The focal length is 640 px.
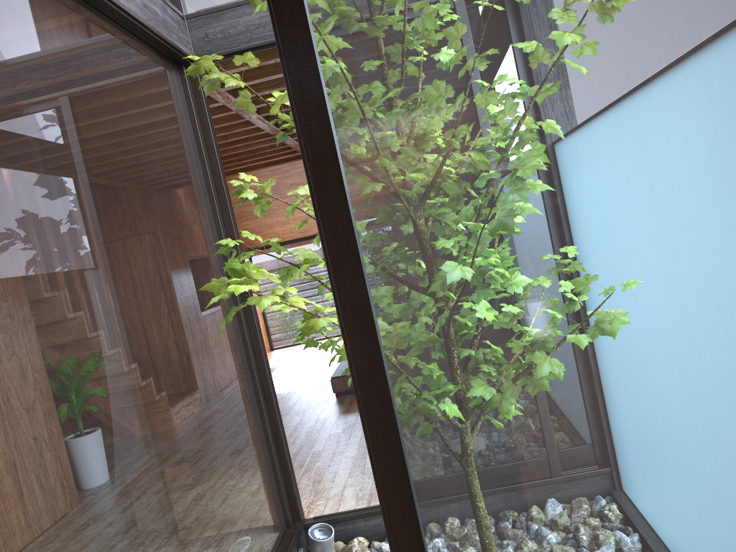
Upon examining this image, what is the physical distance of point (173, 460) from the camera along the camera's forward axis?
2064mm

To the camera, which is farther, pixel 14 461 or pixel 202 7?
pixel 202 7

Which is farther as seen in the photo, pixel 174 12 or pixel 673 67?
pixel 174 12

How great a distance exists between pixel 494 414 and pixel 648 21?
59 cm

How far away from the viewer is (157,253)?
2.28 meters

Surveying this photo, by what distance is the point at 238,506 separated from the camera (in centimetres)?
254

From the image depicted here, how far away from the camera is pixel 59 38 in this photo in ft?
6.27

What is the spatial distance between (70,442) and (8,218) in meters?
0.55

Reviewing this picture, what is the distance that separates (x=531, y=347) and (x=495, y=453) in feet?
0.55

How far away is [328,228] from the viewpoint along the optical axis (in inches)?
36.1

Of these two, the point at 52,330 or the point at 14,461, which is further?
the point at 52,330

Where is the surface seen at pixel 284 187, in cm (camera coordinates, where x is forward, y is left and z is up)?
(828, 121, 120)

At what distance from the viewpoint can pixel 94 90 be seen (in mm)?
2066

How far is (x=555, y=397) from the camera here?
36.6 inches

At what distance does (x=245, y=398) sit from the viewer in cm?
289

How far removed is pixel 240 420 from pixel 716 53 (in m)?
2.35

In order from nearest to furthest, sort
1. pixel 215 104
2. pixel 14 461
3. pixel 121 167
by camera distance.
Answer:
pixel 14 461 < pixel 121 167 < pixel 215 104

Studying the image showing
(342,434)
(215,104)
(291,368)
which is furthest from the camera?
(291,368)

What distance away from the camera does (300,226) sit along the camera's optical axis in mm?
2410

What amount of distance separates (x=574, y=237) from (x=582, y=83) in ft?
0.71

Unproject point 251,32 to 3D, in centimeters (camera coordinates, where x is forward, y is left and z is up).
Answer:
(295, 59, 114)

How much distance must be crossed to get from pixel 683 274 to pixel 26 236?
144cm

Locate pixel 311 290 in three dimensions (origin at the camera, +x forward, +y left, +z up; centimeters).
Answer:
(948, 99, -15)
